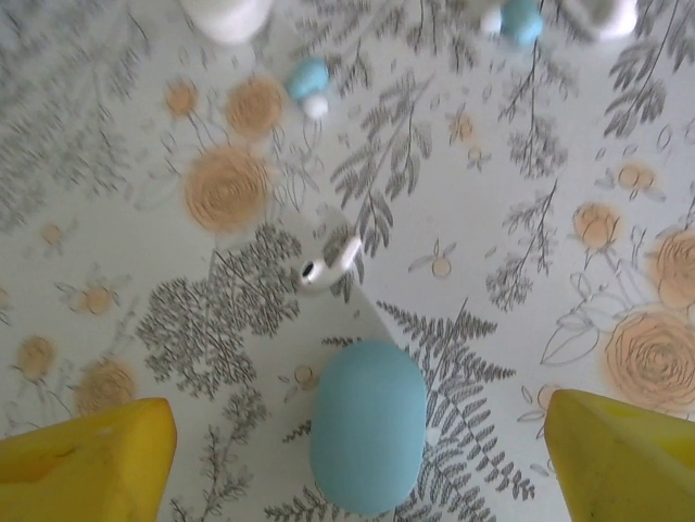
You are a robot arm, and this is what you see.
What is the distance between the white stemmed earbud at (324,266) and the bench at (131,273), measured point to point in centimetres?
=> 9.2 cm.
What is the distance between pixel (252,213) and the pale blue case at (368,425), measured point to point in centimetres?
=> 10.5 cm.
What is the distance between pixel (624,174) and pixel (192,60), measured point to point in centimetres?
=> 20.8 cm.
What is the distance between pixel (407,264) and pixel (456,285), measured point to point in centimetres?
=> 2.2 cm.
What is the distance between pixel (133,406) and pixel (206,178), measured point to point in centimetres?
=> 13.5 cm.
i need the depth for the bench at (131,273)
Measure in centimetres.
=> 19.5 cm.
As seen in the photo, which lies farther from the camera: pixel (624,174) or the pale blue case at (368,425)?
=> Pixel (624,174).
